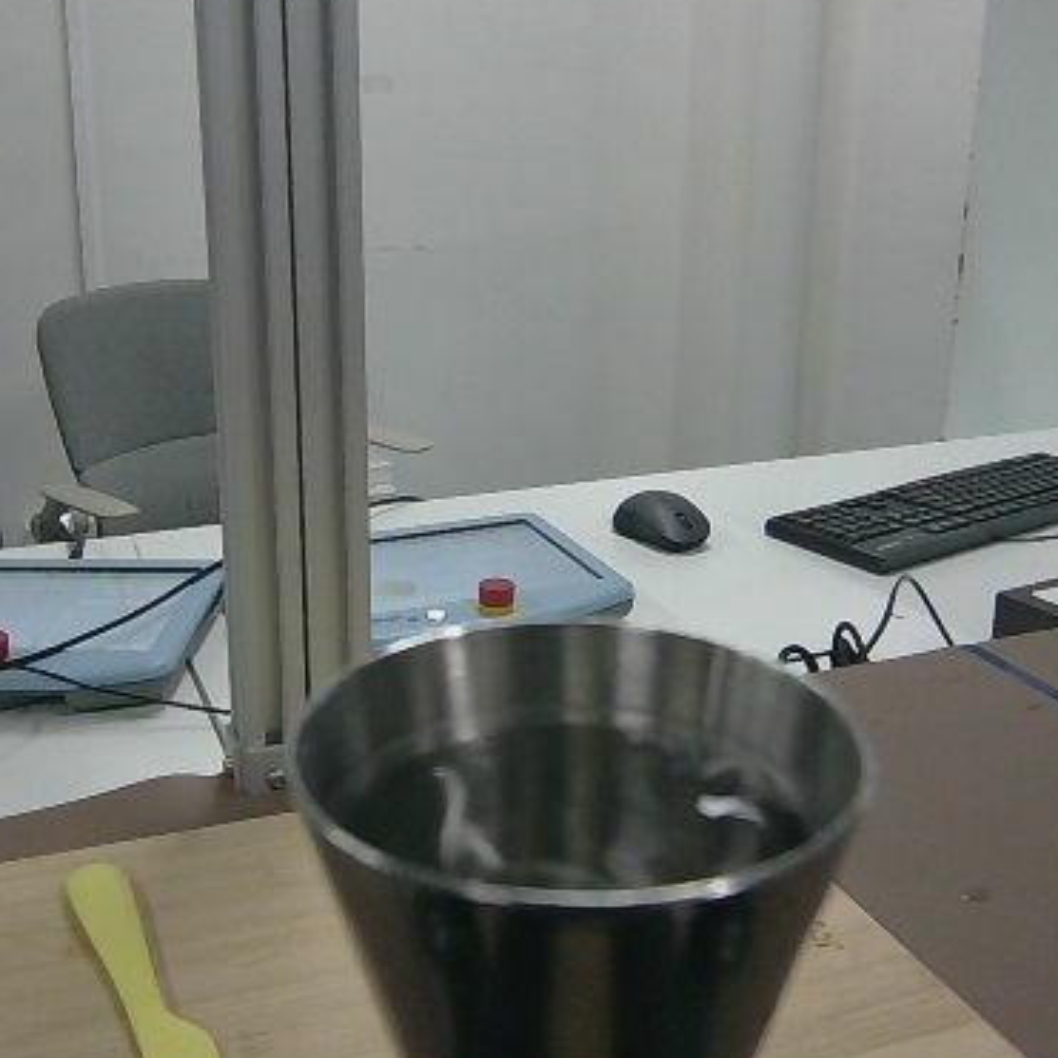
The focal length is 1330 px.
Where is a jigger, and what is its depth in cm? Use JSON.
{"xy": [580, 828], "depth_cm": 13.3}
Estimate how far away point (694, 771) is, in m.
0.128
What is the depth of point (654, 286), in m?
2.864
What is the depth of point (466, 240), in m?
2.668
